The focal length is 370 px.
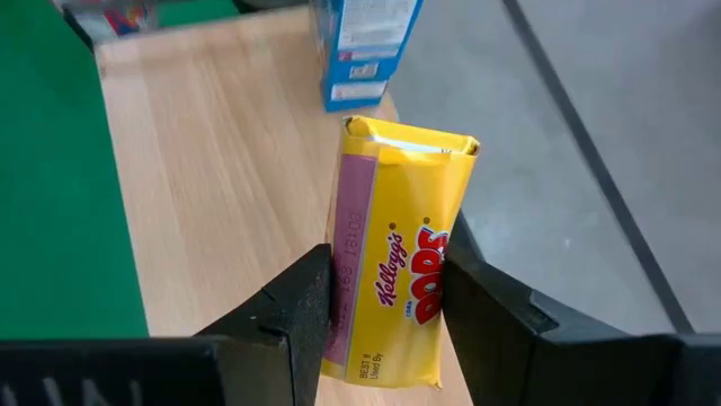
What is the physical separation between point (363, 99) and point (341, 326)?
0.629 ft

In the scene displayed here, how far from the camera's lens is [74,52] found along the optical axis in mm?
410

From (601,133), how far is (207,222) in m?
1.647

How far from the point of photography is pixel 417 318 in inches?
3.82

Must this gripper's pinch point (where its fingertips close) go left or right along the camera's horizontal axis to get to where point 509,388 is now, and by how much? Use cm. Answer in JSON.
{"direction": "right", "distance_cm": 1.7}

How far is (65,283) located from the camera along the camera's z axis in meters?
0.347

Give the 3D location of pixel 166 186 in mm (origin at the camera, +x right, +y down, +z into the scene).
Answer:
(-127, -10, 241)

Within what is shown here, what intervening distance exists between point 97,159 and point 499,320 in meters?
0.440

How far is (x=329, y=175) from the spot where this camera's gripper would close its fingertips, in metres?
0.157

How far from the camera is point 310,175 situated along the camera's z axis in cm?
25.7

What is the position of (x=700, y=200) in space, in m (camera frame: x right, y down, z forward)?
(1.350, -0.007, 1.433)

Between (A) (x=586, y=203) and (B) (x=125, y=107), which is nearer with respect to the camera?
(B) (x=125, y=107)

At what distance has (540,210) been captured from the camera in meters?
1.329

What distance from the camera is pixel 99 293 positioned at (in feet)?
1.144

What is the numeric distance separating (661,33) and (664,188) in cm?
77.1

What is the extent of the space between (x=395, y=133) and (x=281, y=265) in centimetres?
17.1

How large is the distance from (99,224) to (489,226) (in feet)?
3.845

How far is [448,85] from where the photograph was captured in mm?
1429

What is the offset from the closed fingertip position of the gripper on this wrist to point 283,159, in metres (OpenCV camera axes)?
(-0.063, -0.048, 0.148)

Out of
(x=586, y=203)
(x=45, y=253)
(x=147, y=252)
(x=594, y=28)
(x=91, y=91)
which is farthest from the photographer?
(x=594, y=28)

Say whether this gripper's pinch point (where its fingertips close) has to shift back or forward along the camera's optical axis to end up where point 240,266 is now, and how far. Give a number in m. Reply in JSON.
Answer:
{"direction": "forward", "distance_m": 0.126}

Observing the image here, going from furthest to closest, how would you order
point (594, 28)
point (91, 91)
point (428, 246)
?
point (594, 28), point (91, 91), point (428, 246)

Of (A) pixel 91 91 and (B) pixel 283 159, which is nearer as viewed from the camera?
(B) pixel 283 159

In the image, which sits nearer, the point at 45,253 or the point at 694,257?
the point at 45,253

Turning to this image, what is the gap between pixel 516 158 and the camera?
137.7 cm

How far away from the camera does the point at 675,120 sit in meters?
1.524

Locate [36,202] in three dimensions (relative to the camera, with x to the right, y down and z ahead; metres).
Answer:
(-0.322, 0.001, 0.363)
